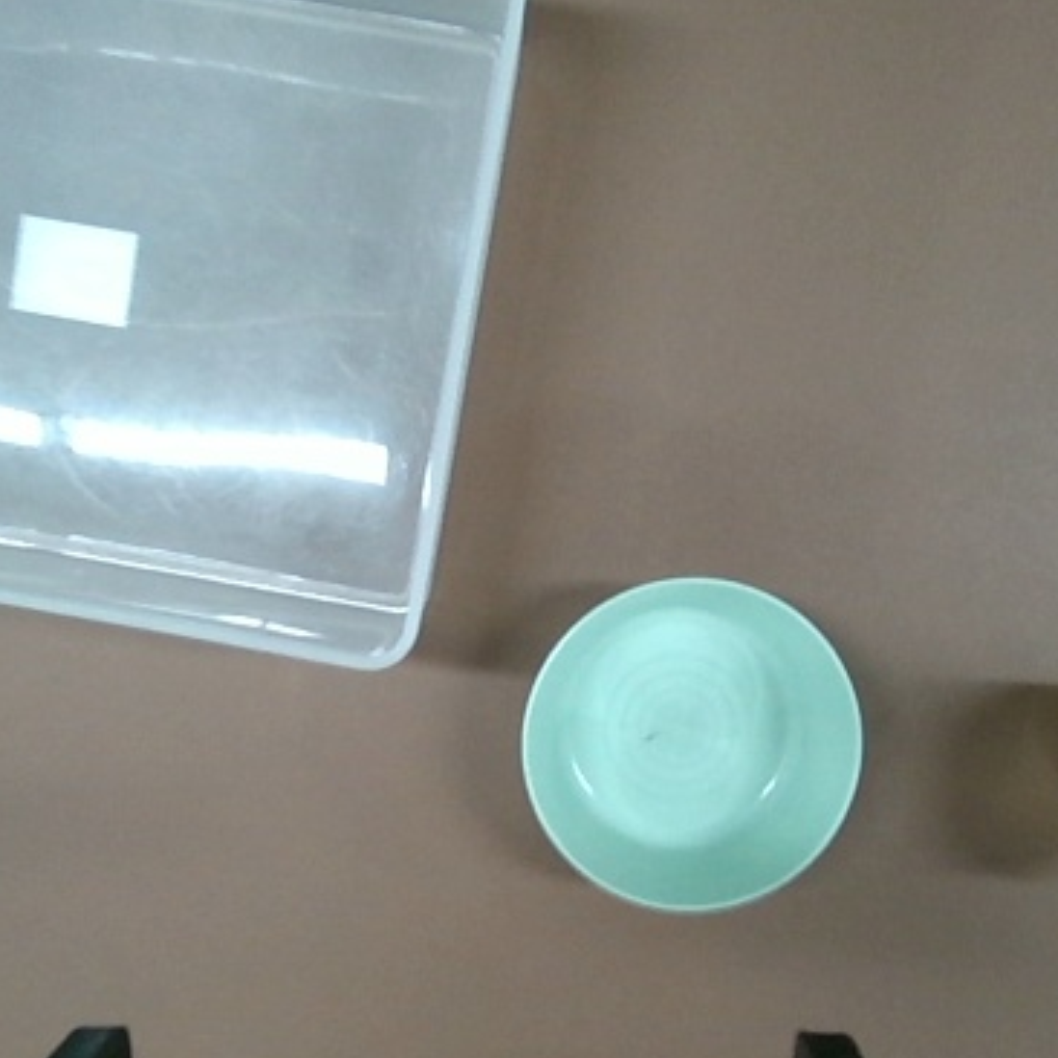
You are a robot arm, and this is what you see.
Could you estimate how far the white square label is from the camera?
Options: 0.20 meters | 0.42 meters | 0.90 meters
0.42 meters

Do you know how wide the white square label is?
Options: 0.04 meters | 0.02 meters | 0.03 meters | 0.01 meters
0.04 meters

